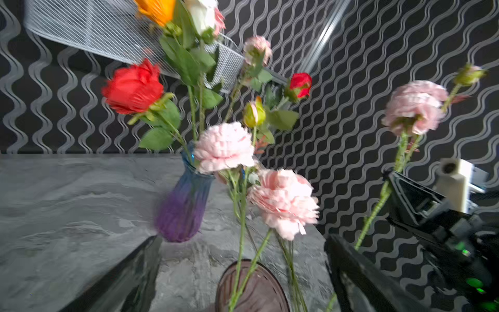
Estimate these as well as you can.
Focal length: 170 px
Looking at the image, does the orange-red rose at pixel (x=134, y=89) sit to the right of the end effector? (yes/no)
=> No.
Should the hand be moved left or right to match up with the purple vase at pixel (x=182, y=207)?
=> left
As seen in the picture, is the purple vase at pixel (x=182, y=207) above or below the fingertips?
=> Above.
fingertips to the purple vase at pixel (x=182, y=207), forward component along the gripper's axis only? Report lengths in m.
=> 0.229
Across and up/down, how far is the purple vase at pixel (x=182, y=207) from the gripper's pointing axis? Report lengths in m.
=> 0.141 left, 0.199 down
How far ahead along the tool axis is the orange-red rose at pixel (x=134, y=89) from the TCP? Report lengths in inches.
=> 6.6
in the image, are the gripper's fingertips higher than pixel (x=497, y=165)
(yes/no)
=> No.
